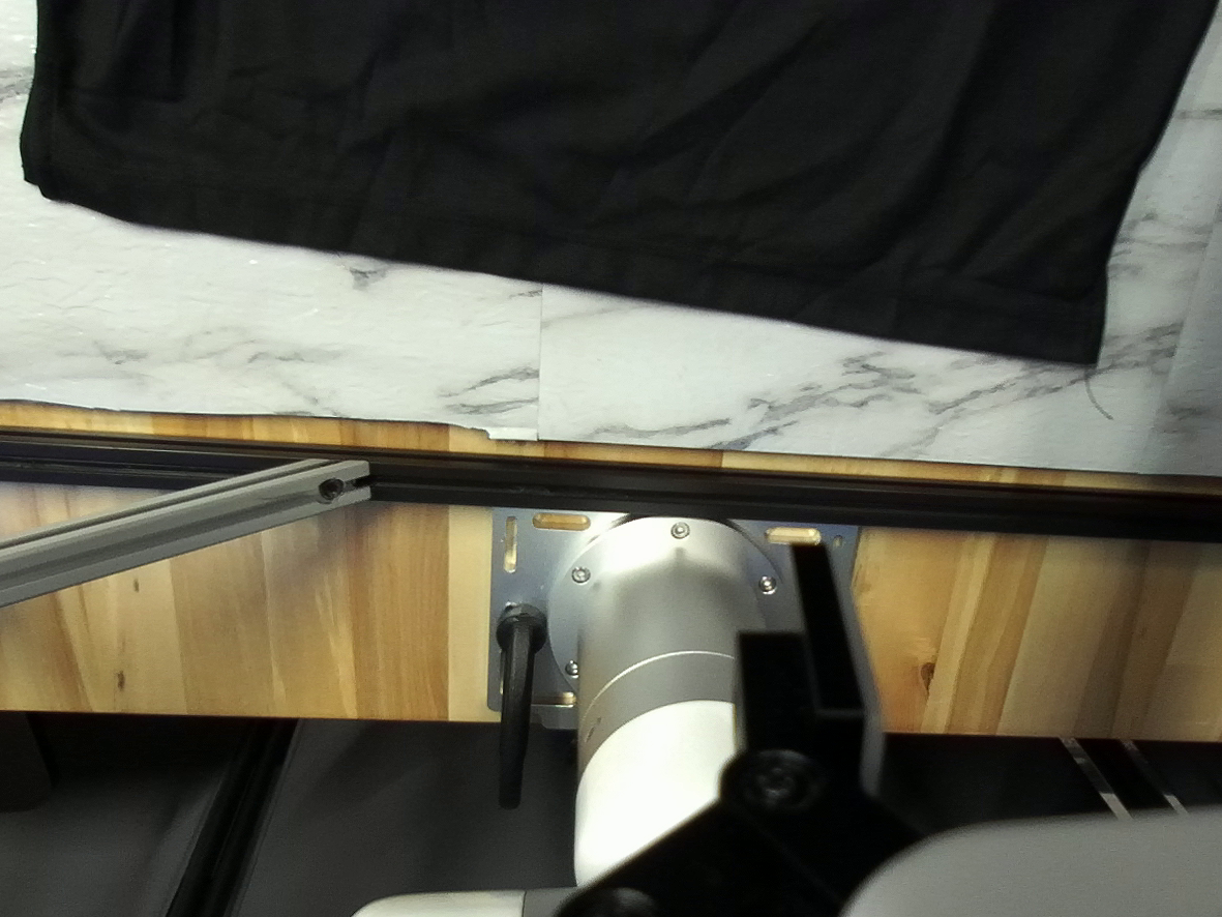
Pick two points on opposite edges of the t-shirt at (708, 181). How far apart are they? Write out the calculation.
Actual size ≈ 47.1 cm
Endpoints: (30, 181), (1134, 181)
Size in the image = 1134 - 30 = 1104 px
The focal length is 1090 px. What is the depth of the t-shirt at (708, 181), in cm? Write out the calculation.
Distance = focal length × actual size / size in the image = 1090 × 47.1 / 1104 = 46.5 cm
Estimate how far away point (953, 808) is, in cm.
67.0
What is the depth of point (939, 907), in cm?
7.5
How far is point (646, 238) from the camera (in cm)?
48.2
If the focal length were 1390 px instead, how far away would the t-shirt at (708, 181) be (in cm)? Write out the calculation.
Distance = focal length × actual size / size in the image = 1390 × 47.1 / 1104 = 59.3 cm
